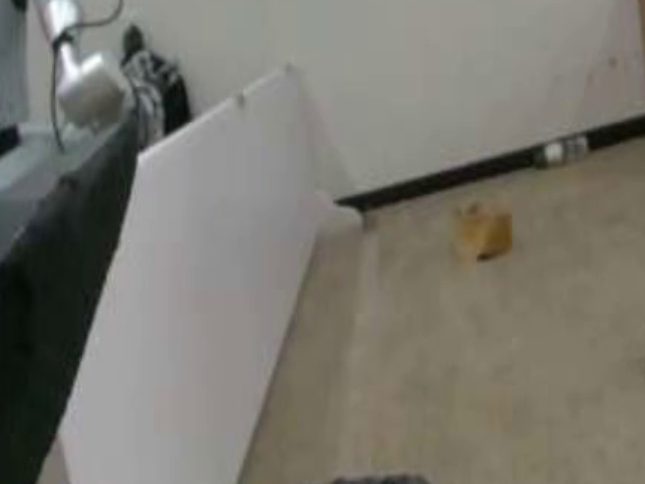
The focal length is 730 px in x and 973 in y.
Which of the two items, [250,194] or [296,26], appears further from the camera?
[296,26]

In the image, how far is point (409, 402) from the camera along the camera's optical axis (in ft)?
4.01

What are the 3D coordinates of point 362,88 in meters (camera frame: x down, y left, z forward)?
(-0.372, -0.132, 2.300)

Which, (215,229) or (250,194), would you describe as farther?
(250,194)

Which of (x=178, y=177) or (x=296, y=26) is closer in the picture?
(x=178, y=177)

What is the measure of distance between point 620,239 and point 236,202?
0.83 meters

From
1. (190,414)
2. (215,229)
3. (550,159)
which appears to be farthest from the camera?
(550,159)

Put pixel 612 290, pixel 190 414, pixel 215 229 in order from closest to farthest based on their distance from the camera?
pixel 190 414 → pixel 215 229 → pixel 612 290

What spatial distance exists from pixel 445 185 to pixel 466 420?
1251 mm

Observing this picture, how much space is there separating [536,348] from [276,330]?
0.52 m

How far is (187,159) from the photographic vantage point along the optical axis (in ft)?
3.60

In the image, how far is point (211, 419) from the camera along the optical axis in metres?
1.04

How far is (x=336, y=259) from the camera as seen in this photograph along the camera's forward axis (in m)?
2.01

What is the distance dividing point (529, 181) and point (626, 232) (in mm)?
550

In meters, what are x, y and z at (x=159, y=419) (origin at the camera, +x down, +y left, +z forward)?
(0.150, 0.186, 0.862)

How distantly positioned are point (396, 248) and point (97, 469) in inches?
51.65

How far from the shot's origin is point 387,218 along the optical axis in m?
2.23

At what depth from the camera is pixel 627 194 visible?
5.815 feet

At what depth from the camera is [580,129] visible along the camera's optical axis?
222.7cm

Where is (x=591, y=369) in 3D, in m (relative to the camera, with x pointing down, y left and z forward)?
(0.150, -0.429, 1.136)

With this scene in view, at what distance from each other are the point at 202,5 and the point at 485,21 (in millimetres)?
910

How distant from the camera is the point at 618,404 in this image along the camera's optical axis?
3.400 feet

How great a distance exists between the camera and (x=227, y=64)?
92.35 inches
